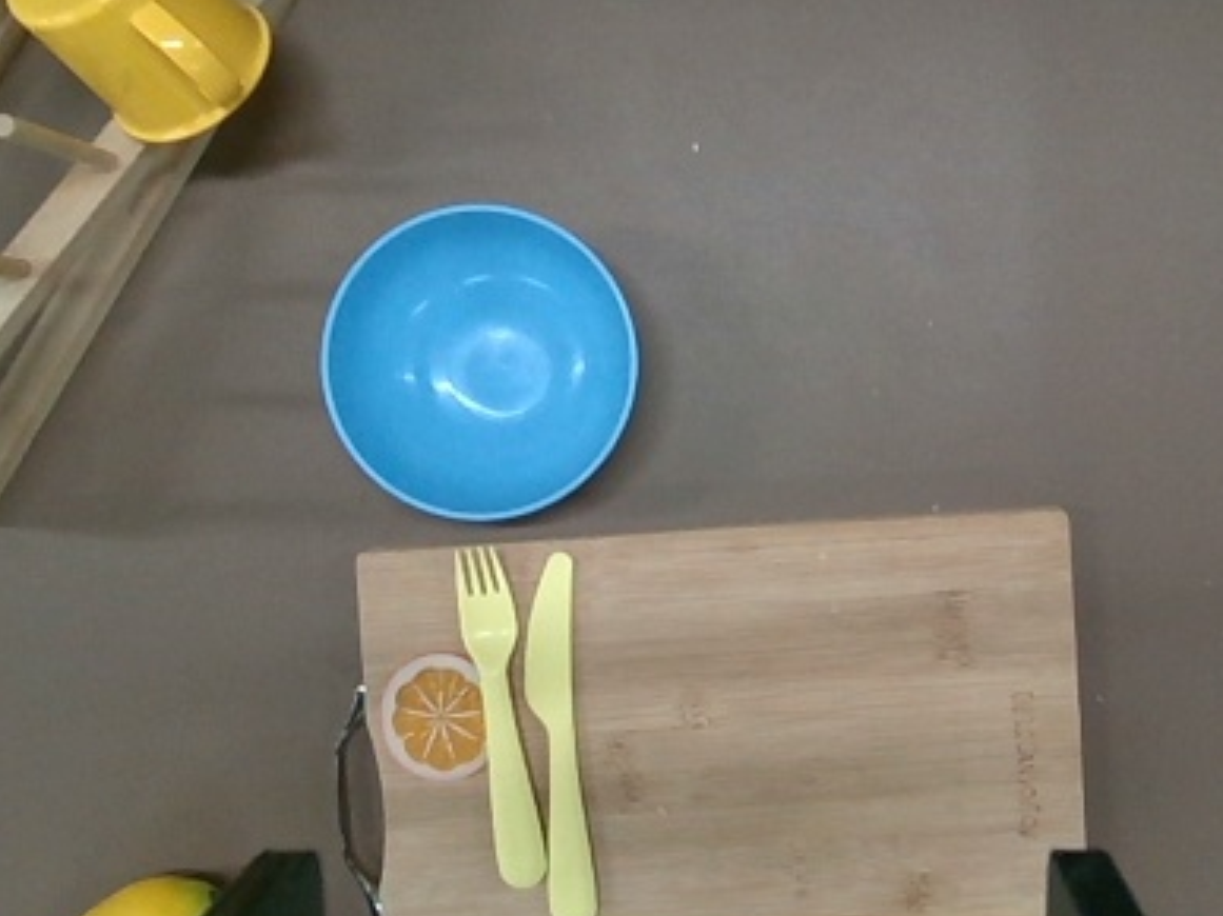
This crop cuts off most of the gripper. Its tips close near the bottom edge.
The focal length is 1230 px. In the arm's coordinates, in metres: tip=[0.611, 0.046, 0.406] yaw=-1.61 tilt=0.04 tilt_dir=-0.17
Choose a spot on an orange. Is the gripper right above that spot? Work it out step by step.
Orange: pixel (434, 731)
Where the gripper would land: (741, 507)
Offset right in the picture ≈ -0.143 m
Offset up in the picture ≈ -0.098 m
Picture right, in the arm's axes = (cos(yaw), sin(yaw)) = (cos(-1.61), sin(-1.61)) = (-0.039, -0.999)
Picture up, in the arm's axes = (-sin(yaw), cos(yaw)) = (0.999, -0.039)
Move = offset right × picture right + offset up × picture up = -0.143 × (-0.039, -0.999) + (-0.098) × (0.999, -0.039) = (-0.092, 0.147) m
Goal = tip + move = (0.611, 0.046) + (-0.092, 0.147) = (0.519, 0.193) m
Distance to move = √((-0.092)² + 0.147²) = 0.173 m
Lined up (within 0.02 m)? 0.173 ≥ 0.02, so no
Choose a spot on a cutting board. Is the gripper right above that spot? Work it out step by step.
Cutting board: pixel (829, 709)
Where the gripper would land: (741, 507)
Offset right in the picture ≈ 0.039 m
Offset up in the picture ≈ -0.093 m
Picture right, in the arm's axes = (cos(yaw), sin(yaw)) = (cos(-1.61), sin(-1.61)) = (-0.039, -0.999)
Picture up, in the arm's axes = (-sin(yaw), cos(yaw)) = (0.999, -0.039)
Move = offset right × picture right + offset up × picture up = 0.039 × (-0.039, -0.999) + (-0.093) × (0.999, -0.039) = (-0.094, -0.035) m
Goal = tip + move = (0.611, 0.046) + (-0.094, -0.035) = (0.517, 0.011) m
Distance to move = √((-0.094)² + (-0.035)²) = 0.100 m
Lined up (within 0.02 m)? 0.100 ≥ 0.02, so no
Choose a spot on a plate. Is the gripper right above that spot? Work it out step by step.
Plate: pixel (478, 352)
Where the gripper would land: (741, 507)
Offset right in the picture ≈ -0.119 m
Offset up in the picture ≈ 0.076 m
Picture right, in the arm's axes = (cos(yaw), sin(yaw)) = (cos(-1.61), sin(-1.61)) = (-0.039, -0.999)
Picture up, in the arm's axes = (-sin(yaw), cos(yaw)) = (0.999, -0.039)
Move = offset right × picture right + offset up × picture up = -0.119 × (-0.039, -0.999) + 0.076 × (0.999, -0.039) = (0.081, 0.116) m
Goal = tip + move = (0.611, 0.046) + (0.081, 0.116) = (0.692, 0.162) m
Distance to move = √(0.081² + 0.116²) = 0.141 m
Lined up (within 0.02 m)? 0.141 ≥ 0.02, so no
